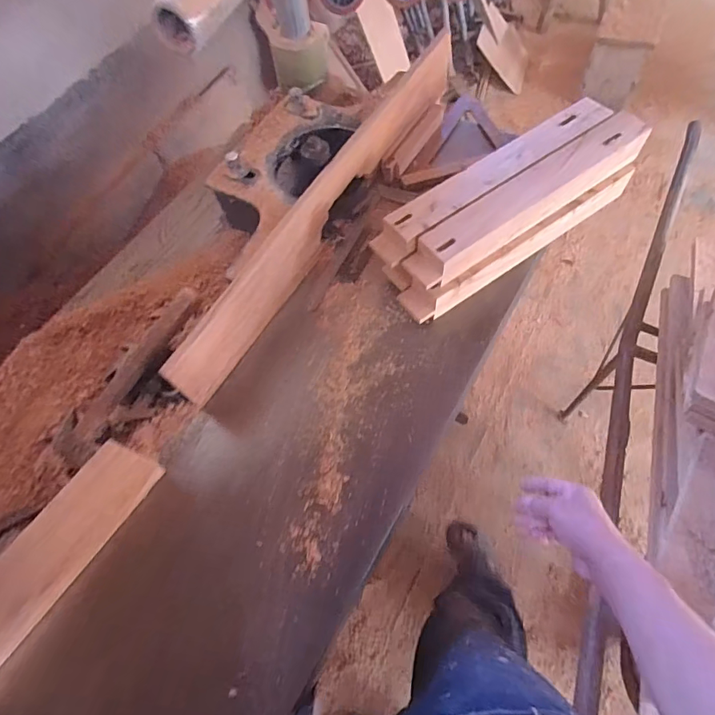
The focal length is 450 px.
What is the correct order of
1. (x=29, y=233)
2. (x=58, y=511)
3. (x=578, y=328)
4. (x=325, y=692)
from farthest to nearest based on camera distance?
(x=578, y=328) > (x=29, y=233) > (x=325, y=692) > (x=58, y=511)

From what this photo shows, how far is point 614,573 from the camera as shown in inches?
16.94

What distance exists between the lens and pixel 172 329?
0.65 m

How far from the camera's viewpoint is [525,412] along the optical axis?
4.855 feet

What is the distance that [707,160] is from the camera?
70.06 inches

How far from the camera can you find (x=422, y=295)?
69.3 cm

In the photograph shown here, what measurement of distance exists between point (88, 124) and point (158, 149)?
0.726 feet

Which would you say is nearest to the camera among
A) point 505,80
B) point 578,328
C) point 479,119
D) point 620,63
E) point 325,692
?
point 479,119

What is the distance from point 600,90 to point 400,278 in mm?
1833

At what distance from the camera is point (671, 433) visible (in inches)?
33.20

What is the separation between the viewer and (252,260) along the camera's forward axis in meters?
0.66

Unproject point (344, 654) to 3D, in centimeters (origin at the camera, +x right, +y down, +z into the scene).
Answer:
(-3.5, 79.8, 119.5)

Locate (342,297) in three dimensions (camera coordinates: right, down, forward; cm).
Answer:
(-2.6, -10.2, 76.0)

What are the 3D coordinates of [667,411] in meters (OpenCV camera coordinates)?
(0.618, 0.108, 0.888)

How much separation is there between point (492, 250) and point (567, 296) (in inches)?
44.50

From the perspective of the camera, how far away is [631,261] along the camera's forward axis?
5.715 feet

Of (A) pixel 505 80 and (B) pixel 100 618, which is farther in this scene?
(A) pixel 505 80

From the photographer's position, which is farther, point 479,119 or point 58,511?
point 479,119

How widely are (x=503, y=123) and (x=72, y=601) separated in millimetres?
2342

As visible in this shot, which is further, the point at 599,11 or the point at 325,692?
the point at 599,11

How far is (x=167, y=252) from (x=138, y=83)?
3.032 feet

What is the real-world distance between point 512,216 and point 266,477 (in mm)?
523

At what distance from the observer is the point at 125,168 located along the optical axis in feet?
4.97
